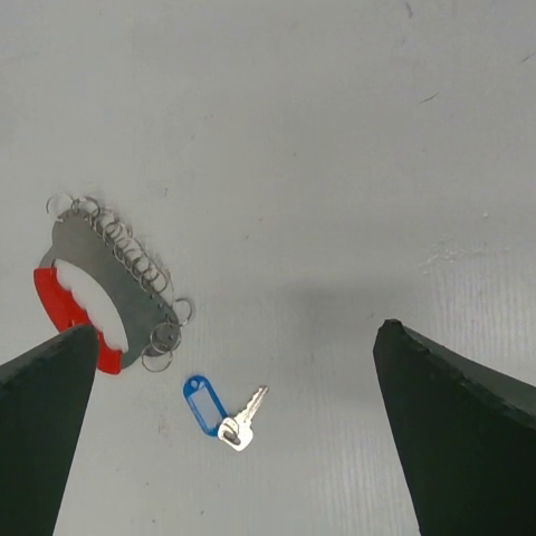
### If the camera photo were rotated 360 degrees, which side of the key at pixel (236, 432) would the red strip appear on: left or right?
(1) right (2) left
(2)

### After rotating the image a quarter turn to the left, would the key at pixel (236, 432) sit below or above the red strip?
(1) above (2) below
(1)

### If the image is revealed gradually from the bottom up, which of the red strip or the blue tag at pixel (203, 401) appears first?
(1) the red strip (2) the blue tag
(2)

